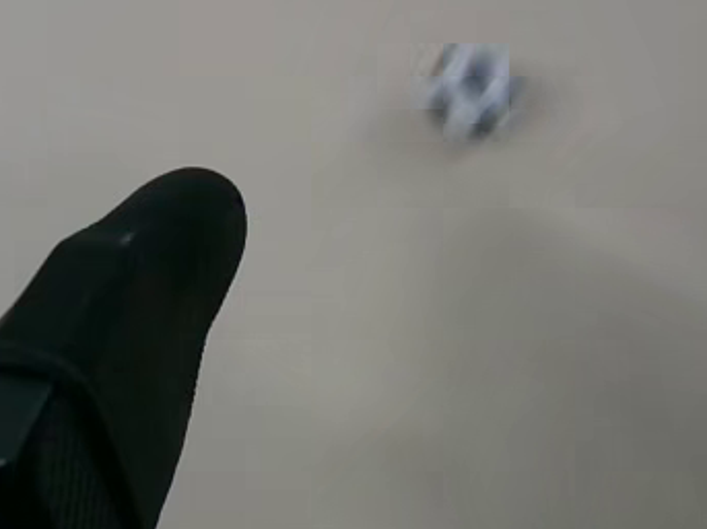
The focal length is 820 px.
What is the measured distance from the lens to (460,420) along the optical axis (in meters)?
0.138

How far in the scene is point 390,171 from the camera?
0.184m

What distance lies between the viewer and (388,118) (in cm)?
19.4

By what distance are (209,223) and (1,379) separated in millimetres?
34

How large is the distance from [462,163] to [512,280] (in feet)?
0.118

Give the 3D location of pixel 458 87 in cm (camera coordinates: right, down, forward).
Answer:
(2.6, -4.4, 19.7)

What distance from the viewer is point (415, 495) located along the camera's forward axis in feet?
0.428

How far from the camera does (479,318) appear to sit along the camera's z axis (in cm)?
15.4

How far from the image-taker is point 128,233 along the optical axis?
0.081 m

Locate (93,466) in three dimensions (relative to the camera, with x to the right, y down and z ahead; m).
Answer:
(-0.021, 0.016, 0.069)

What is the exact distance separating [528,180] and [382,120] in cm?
4.0

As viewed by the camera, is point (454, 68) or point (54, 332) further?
point (454, 68)

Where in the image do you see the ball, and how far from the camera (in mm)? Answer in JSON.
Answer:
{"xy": [468, 85], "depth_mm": 194}

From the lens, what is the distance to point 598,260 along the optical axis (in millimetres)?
159

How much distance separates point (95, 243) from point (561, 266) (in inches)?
4.06

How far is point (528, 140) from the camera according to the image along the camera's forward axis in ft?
0.604
